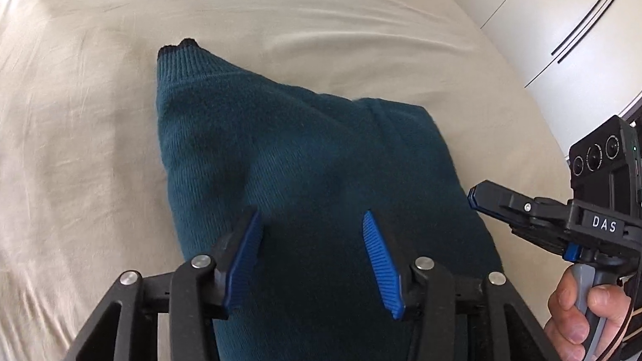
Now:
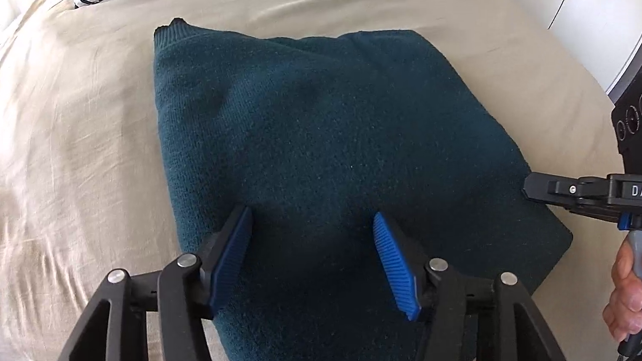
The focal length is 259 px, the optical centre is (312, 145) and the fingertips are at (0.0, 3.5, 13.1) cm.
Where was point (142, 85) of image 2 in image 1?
[139, 110]
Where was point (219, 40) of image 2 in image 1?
[240, 90]
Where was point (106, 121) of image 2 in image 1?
[93, 148]
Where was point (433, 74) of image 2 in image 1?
[435, 164]
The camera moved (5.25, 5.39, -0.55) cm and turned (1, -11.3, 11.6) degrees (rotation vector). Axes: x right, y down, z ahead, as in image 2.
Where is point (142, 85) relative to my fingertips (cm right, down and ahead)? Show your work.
In image 1: (139, 110)
Lens distortion: too large to triangulate
Depth ≈ 19.6 cm
Right of the camera ≈ -15.6 cm
Down from the camera ≈ -5.6 cm
Offset = (right, down, depth) − fingertips = (-15.6, -5.6, 19.6) − (0.0, 3.5, 13.1) = (-15.6, -9.1, 6.5) cm
Between the fingers? no
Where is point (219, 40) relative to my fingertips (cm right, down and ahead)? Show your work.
In image 1: (240, 90)
Lens distortion: too large to triangulate
Depth ≈ 18.6 cm
Right of the camera ≈ -7.5 cm
Down from the camera ≈ -8.5 cm
Offset = (right, down, depth) − fingertips = (-7.5, -8.5, 18.6) − (0.0, 3.5, 13.1) = (-7.5, -12.0, 5.5) cm
Between the fingers? no
